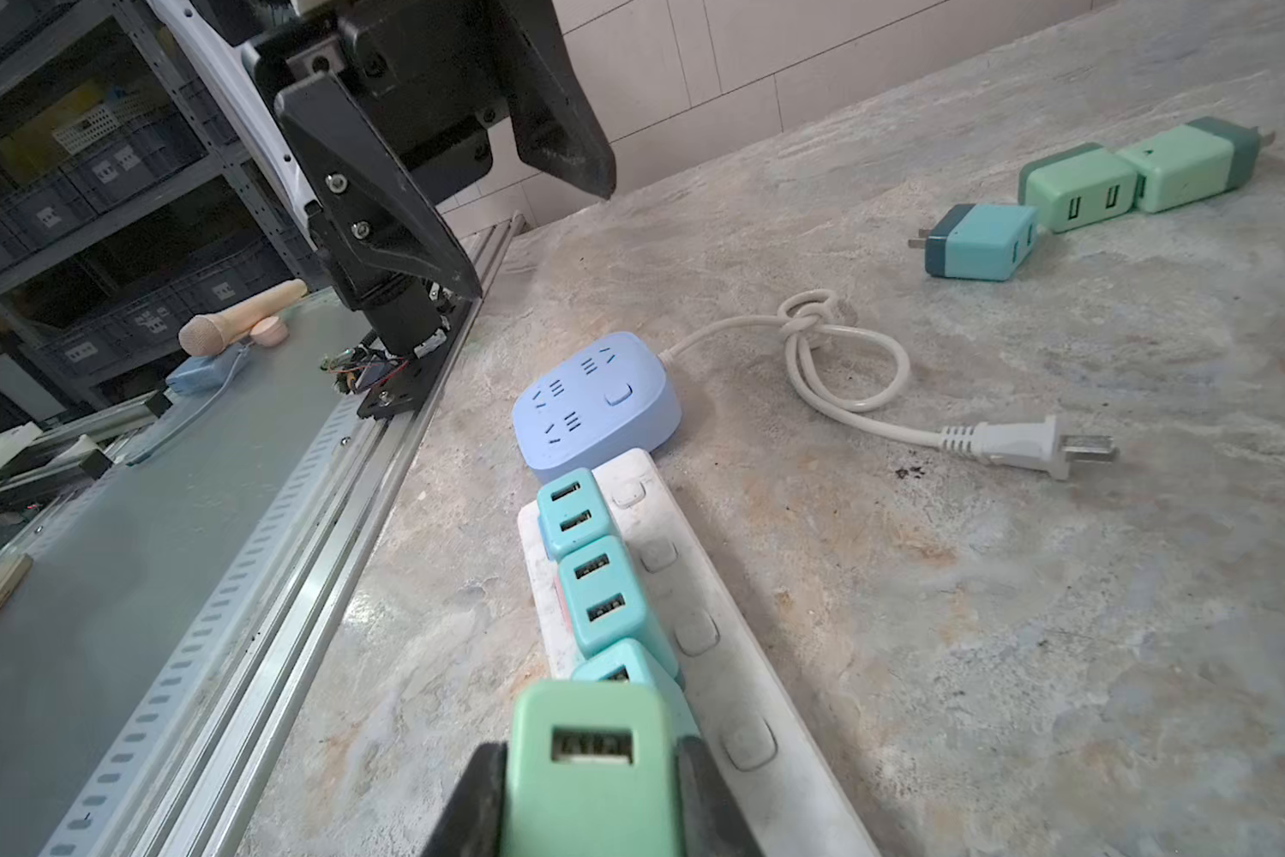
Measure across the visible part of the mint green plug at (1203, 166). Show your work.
True span ≈ 4.3 cm
Edges: (1187, 123), (1213, 194)
Apparent span = √((1213 - 1187)² + (194 - 123)²) = 76 px
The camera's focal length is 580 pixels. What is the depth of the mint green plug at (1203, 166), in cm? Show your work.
Depth = focal length · true span / apparent span = 580 · 4.3 / 76 = 32.8 cm
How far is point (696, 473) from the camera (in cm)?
33.0
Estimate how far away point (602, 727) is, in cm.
8.5
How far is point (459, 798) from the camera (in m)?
0.073
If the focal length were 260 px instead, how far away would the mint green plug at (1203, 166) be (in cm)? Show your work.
Depth = focal length · true span / apparent span = 260 · 4.3 / 76 = 14.7 cm
